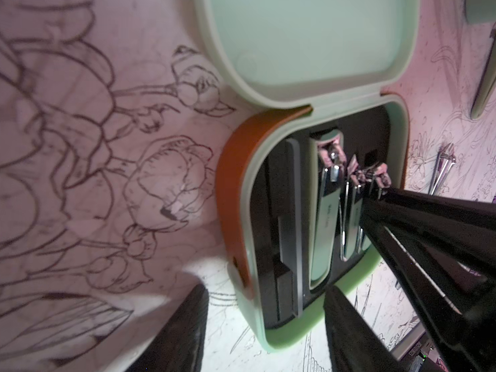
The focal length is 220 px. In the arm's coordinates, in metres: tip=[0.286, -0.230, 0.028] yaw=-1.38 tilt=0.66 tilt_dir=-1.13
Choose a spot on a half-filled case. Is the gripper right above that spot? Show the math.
Half-filled case: pixel (308, 40)
Spot straight below the gripper: (263, 293)
Gap right in the image ≈ 0.019 m
Gap up in the image ≈ 0.093 m
Image right, in the arm's axes = (cos(yaw), sin(yaw)) = (cos(-1.38), sin(-1.38)) = (0.190, -0.982)
Image up, in the arm's axes = (-sin(yaw), cos(yaw)) = (0.982, 0.190)
Move = gap right × image right + gap up × image up = 0.019 × (0.190, -0.982) + 0.093 × (0.982, 0.190) = (0.095, -0.001) m
New position = tip + move = (0.286, -0.230) + (0.095, -0.001) = (0.381, -0.231) m
Distance to move = √(0.095² + (-0.001)²) = 0.095 m
Lined up (within 0.02 m)? 0.095 ≥ 0.02, so no
